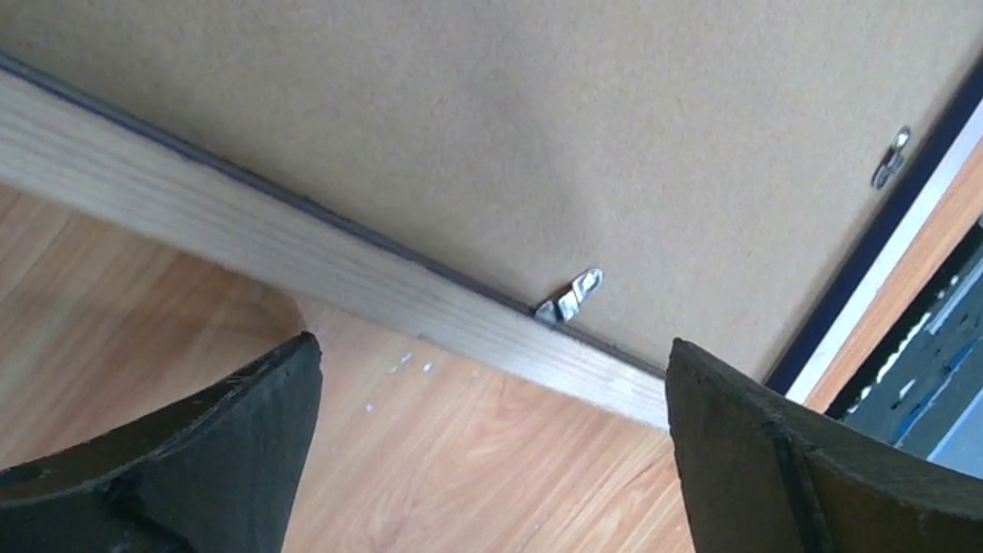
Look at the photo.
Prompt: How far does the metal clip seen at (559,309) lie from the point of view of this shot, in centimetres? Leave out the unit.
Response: 18.8

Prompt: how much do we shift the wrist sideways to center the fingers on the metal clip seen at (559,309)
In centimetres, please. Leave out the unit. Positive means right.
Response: +1.9

